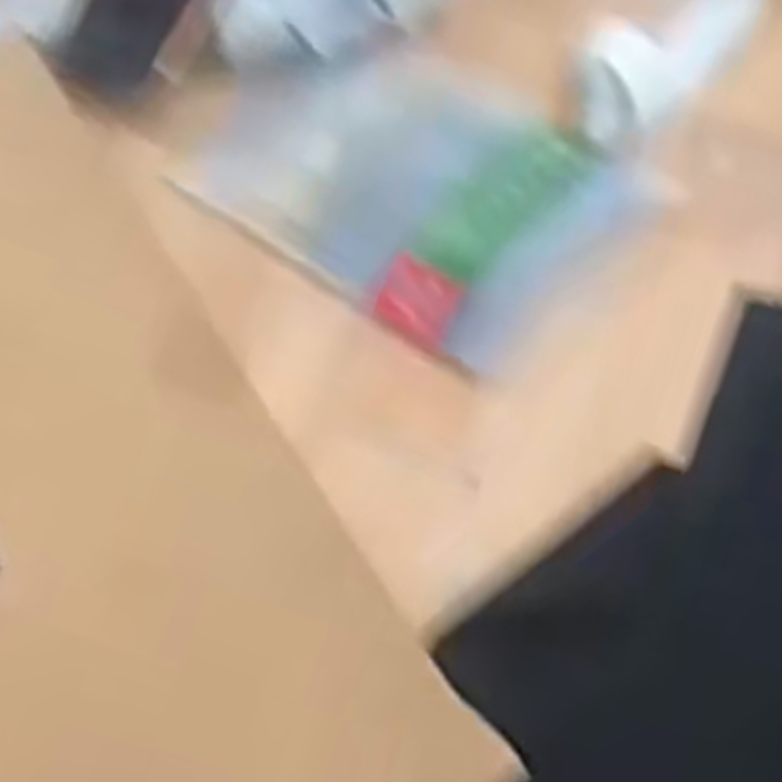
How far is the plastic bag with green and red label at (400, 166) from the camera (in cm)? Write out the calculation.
Edge pixels: (253, 88), (575, 283)
Actual size ≈ 15.0 cm
Size in the image = √((575 − 253)² + (283 − 88)²) = 376 px
Focal length ≈ 1580 px
Depth = focal length × actual size ÷ size in the image = 1580 × 15.0 ÷ 376 = 63.0 cm
